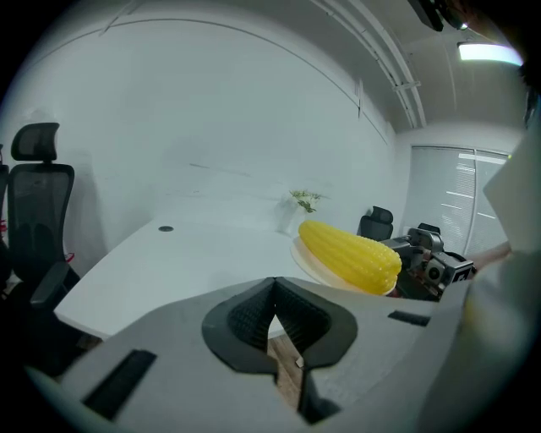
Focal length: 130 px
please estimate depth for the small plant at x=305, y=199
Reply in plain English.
The small plant at x=305, y=199 lies at roughly 74.4 cm from the camera.

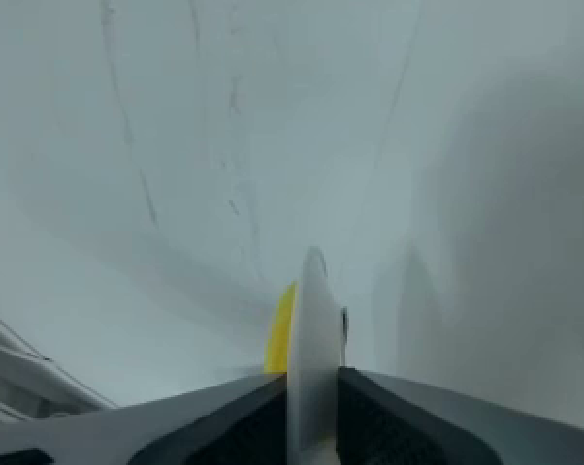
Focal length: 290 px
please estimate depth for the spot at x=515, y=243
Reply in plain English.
The spot at x=515, y=243 lies at roughly 10.2 cm from the camera.

